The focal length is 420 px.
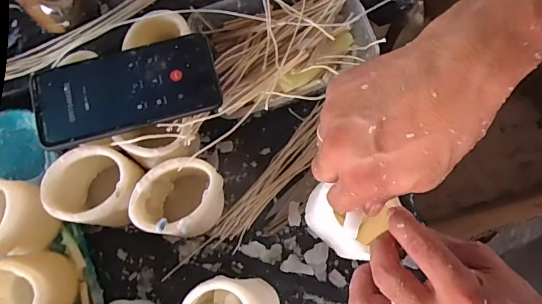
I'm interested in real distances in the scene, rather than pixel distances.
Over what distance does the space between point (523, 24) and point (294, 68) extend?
20.8cm

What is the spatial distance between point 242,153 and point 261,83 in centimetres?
8.9

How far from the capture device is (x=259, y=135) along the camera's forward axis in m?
0.454

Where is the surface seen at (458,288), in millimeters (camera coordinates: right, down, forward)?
(109, 79, 245)

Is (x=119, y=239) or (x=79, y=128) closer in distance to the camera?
(x=79, y=128)

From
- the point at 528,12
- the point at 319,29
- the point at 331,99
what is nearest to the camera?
the point at 528,12

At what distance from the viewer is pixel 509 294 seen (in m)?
0.250

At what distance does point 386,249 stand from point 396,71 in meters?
0.122

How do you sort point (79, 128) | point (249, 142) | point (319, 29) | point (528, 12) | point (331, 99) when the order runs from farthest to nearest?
point (249, 142) > point (319, 29) > point (79, 128) > point (331, 99) > point (528, 12)

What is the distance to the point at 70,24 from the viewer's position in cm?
42.5

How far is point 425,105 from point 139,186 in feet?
0.785

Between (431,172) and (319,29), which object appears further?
(319,29)

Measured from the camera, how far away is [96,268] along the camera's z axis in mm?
418

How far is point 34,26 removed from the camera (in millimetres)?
444

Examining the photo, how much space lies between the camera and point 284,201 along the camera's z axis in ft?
1.436

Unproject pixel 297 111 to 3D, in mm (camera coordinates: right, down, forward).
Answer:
(29, -43, 457)

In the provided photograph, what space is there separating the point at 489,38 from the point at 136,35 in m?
0.300

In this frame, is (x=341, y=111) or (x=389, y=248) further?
(x=389, y=248)

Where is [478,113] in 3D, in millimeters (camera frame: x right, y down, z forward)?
(112, -21, 228)

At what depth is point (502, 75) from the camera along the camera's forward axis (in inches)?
8.74

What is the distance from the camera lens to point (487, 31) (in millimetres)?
226

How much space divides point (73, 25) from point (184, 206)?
21.5cm

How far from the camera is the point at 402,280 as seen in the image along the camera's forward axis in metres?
0.268
